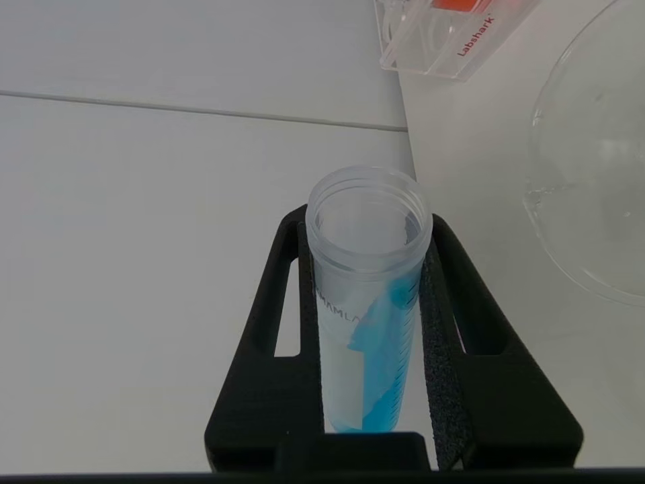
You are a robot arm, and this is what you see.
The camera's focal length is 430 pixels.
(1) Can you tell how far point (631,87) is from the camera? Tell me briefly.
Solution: 15.7 cm, roughly.
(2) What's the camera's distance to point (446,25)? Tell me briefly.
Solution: Close to 29.1 cm.
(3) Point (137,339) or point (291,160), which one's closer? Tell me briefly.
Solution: Point (137,339).
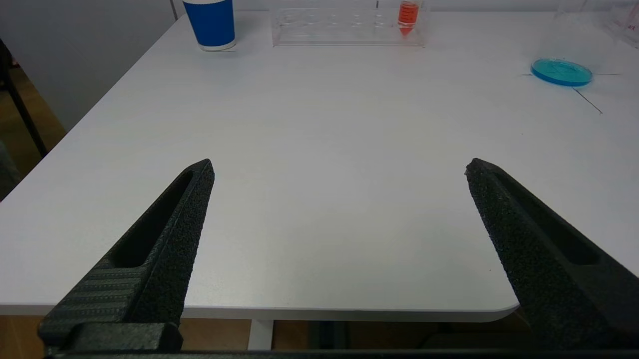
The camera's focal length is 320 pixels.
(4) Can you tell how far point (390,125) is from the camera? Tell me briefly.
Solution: 35.8 cm, roughly.
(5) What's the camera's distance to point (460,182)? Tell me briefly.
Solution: Close to 29.3 cm.
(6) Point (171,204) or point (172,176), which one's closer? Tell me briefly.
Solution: Point (171,204).
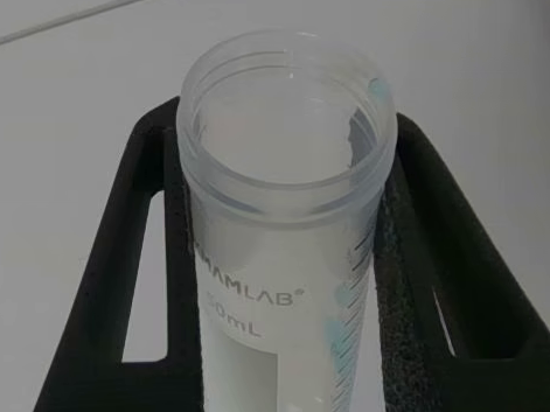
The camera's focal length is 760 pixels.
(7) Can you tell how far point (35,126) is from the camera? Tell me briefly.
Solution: 37.0 cm, roughly.
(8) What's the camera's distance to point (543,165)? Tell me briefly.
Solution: Close to 36.5 cm.
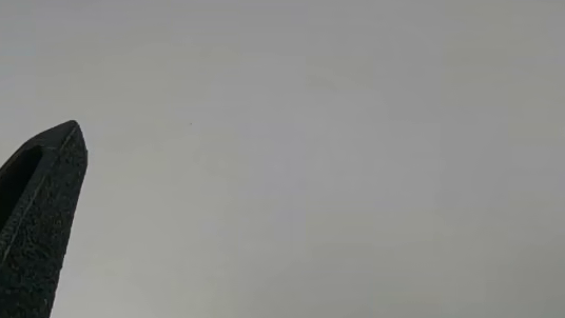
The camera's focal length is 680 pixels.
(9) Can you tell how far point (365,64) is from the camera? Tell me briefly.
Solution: 35.1 cm, roughly.
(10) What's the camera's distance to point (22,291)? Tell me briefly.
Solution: Close to 9.4 cm.
